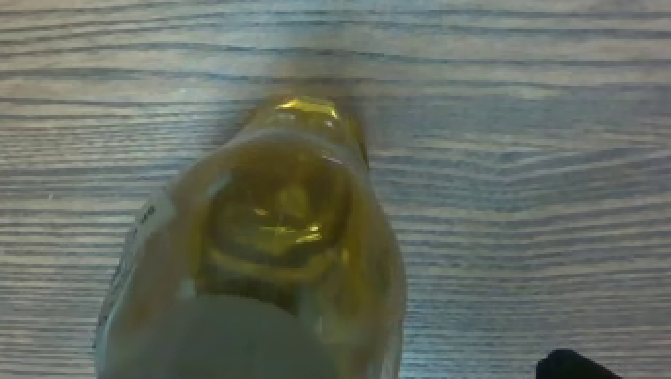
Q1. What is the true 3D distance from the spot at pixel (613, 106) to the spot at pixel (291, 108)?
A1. 10.2 centimeters

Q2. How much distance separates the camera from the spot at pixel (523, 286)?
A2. 22.2 centimeters

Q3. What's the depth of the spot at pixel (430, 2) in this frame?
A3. 20.3 centimeters

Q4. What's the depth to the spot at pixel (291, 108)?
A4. 20.6 centimeters

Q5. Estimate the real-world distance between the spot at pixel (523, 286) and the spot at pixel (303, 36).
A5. 11.0 centimeters

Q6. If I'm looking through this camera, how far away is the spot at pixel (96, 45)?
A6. 20.4 centimeters

